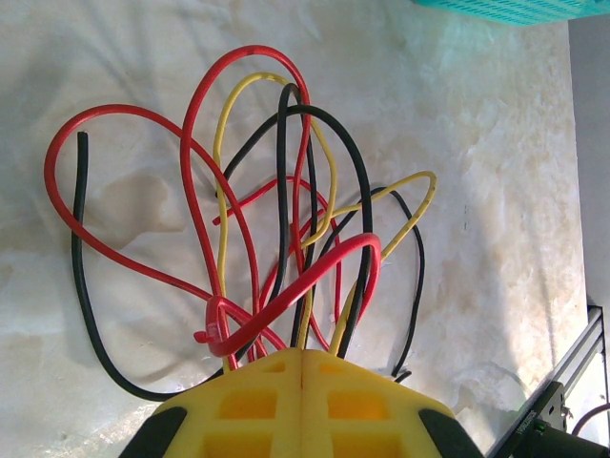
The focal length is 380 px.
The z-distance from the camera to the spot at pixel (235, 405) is 7 cm.
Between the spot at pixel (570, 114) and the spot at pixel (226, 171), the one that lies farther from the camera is the spot at pixel (570, 114).
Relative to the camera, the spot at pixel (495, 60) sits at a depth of 35 cm.
